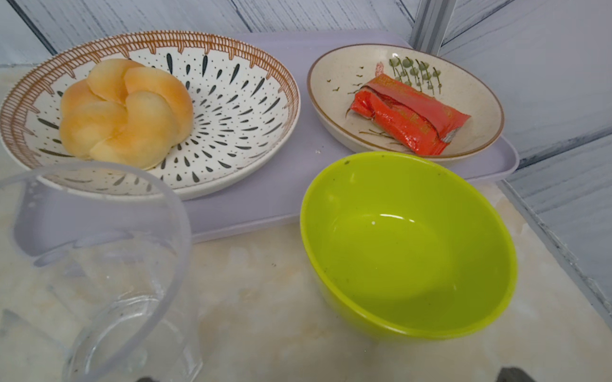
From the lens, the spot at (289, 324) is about 18 cm away.
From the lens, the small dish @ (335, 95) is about 31 cm away.
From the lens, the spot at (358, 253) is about 20 cm away.
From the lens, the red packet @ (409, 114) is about 27 cm away.
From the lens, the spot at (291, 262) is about 20 cm away.
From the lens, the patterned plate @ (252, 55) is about 30 cm away.
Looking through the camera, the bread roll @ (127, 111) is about 22 cm away.
